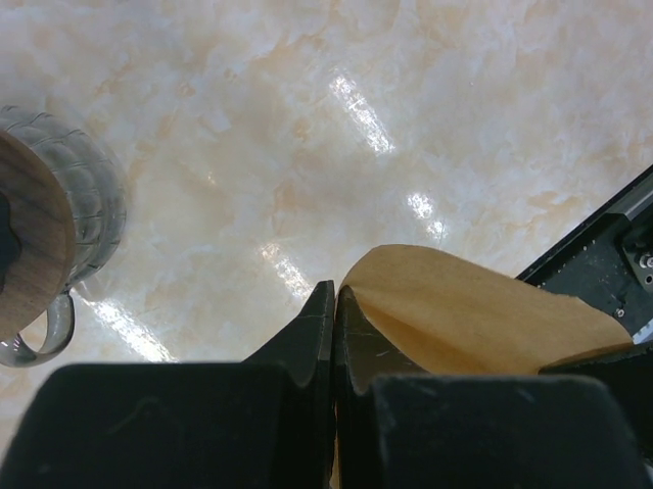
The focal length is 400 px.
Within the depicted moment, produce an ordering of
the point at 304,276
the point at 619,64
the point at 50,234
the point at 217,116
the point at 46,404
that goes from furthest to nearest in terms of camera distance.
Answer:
the point at 619,64, the point at 304,276, the point at 217,116, the point at 50,234, the point at 46,404

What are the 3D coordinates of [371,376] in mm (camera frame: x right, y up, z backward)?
(8, -23, -70)

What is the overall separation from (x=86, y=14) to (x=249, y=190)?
140 mm

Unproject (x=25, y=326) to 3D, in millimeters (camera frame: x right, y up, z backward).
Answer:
(-127, -34, -168)

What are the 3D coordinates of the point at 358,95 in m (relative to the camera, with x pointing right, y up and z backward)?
(0.023, 0.106, -0.283)

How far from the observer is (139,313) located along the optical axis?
280 millimetres

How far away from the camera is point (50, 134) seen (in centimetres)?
23.3

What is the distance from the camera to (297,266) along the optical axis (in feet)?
0.981

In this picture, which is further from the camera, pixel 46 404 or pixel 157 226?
pixel 157 226

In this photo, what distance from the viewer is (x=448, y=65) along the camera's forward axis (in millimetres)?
293

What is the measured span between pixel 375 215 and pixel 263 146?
97 millimetres

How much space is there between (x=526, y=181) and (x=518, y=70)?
8.7cm

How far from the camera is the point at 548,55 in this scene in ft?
1.014

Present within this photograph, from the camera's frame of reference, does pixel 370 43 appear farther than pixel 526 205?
No

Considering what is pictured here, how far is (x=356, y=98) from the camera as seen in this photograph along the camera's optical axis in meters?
0.283

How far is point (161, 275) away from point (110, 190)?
0.069 metres

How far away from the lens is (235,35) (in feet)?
0.844

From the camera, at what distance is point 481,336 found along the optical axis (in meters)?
0.150

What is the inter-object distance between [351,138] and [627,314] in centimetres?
31.7

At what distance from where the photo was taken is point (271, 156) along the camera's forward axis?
278 mm

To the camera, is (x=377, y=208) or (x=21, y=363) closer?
(x=21, y=363)

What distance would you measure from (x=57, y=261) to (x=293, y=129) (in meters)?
0.168

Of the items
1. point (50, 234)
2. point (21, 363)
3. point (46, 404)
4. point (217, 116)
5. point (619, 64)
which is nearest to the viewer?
point (46, 404)
